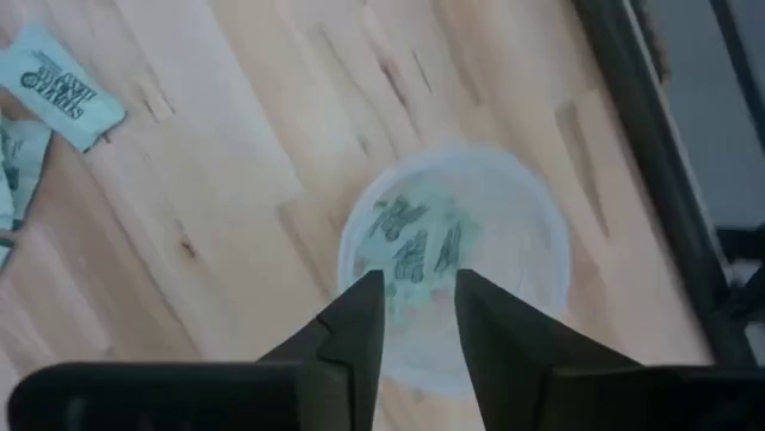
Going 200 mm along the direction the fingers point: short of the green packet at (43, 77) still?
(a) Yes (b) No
(b)
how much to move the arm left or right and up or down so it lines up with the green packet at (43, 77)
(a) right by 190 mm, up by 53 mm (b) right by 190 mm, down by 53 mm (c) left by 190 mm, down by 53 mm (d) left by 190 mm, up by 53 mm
(d)
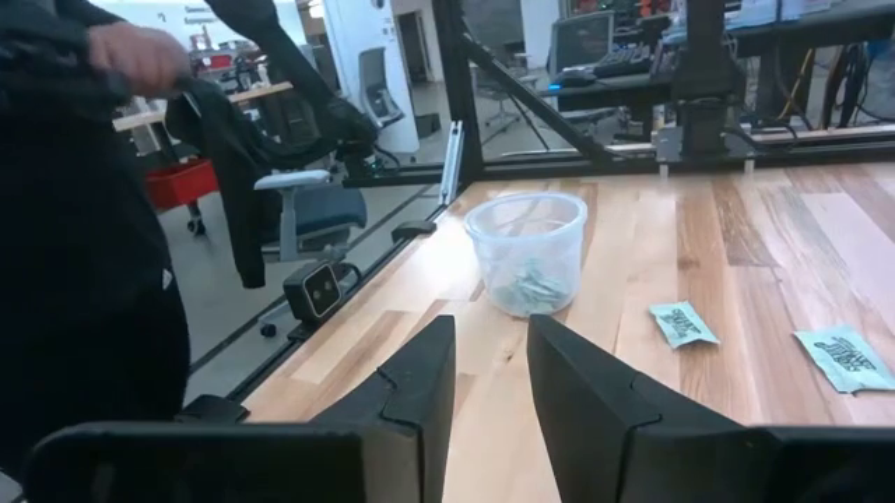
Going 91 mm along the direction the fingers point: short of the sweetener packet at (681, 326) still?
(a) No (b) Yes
(b)
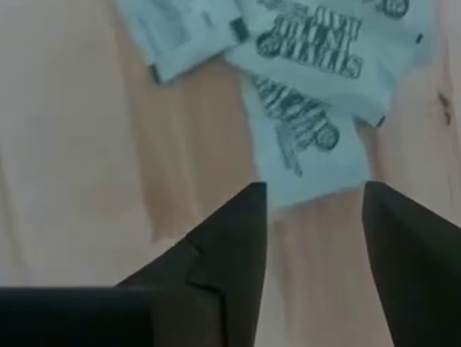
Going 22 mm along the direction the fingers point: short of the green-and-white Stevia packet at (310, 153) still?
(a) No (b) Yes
(b)
